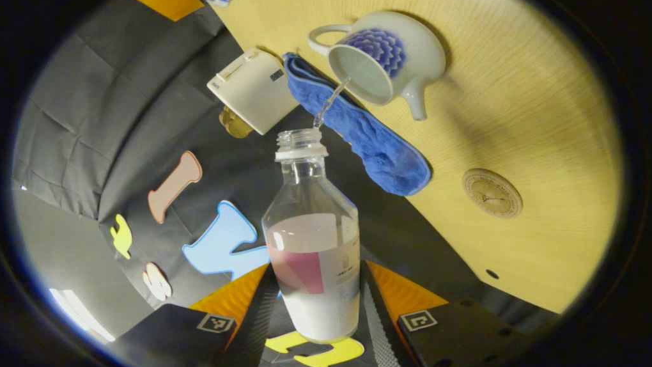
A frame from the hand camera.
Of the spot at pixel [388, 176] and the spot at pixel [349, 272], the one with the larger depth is the spot at pixel [388, 176].
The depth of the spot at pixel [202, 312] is 6.3 cm.
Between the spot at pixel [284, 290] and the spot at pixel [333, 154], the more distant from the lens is the spot at pixel [333, 154].
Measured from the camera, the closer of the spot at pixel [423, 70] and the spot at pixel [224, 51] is the spot at pixel [423, 70].
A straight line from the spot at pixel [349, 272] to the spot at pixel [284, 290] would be 4.6 cm long.
